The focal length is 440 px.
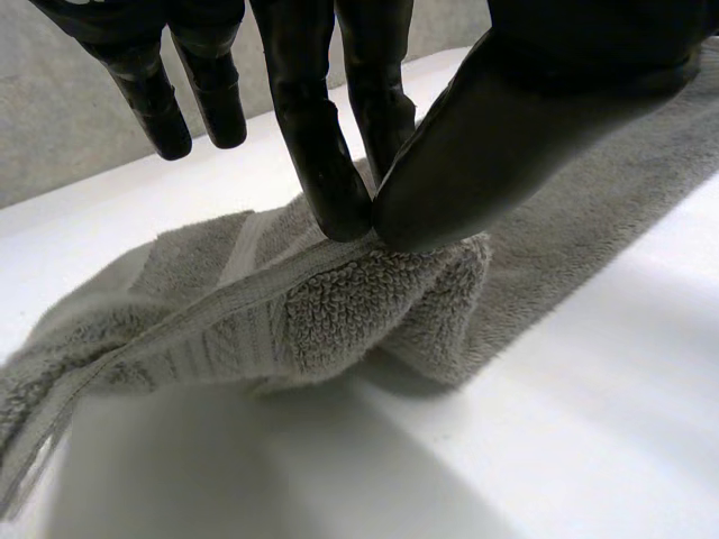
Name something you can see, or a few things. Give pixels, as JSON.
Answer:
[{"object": "towel", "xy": [282, 327]}]

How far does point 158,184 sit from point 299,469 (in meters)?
0.462

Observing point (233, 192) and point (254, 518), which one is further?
point (233, 192)

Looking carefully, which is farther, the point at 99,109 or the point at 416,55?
the point at 416,55

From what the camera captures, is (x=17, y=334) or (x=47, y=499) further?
(x=17, y=334)

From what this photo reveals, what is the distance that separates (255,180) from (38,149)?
1.160ft

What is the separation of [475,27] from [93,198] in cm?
91.2

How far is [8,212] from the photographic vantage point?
0.570 metres

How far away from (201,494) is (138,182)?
0.493m

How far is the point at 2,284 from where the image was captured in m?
0.376

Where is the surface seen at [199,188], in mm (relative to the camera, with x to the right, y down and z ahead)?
(-179, -95, 489)

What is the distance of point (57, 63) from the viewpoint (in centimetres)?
57.9

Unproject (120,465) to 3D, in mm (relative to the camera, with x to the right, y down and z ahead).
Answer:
(-104, 84, 190)

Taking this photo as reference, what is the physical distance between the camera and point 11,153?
0.579 metres

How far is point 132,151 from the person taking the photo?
0.666m

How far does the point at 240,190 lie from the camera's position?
1.509 feet

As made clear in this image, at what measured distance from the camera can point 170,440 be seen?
195 millimetres

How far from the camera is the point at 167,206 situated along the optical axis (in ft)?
1.516
